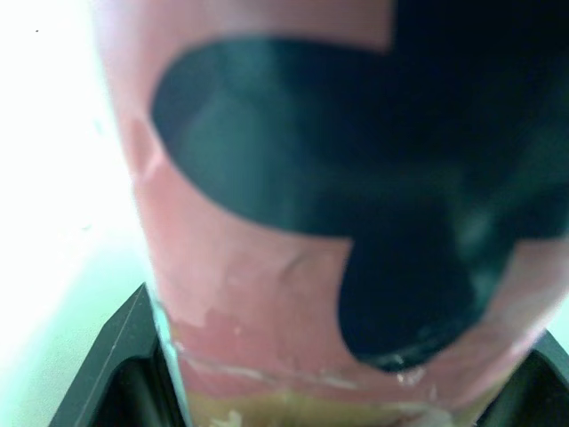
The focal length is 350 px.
[request] What's the z-distance of the point at (173, 184) from the camera? Give it in inches. Tell me briefly.
[reply] Somewhere near 3.0 inches.
[request] How far is the point at (131, 328) from me, looking through this camera? Give it in inches. Tell me briefly.
[reply] The point at (131, 328) sits about 2.6 inches away.
[request] dist the point at (43, 304) to the point at (173, 184)? Give it in inches. Tell me briefly.
[reply] Around 2.8 inches.
[request] For this image, determine the depth of the point at (43, 304). Give it in inches. Tell me briefly.
[reply] The depth is 4.3 inches.
[request] Find the depth of the point at (281, 44). Give it in inches. Tell me briefly.
[reply] About 2.6 inches.
[request] Can you estimate how far the point at (26, 389) is from the point at (154, 124)? Give it in inches. Tell me briefly.
[reply] Just about 3.3 inches.
[request] What's the straight distance from the point at (131, 328) over to the point at (315, 55)? Give it in inches. Tell me briefly.
[reply] The distance is about 2.4 inches.
[request] I'm trying to tell which is farther from the camera, the point at (315, 55) or the point at (26, 389). Tell me briefly.
[reply] The point at (26, 389).
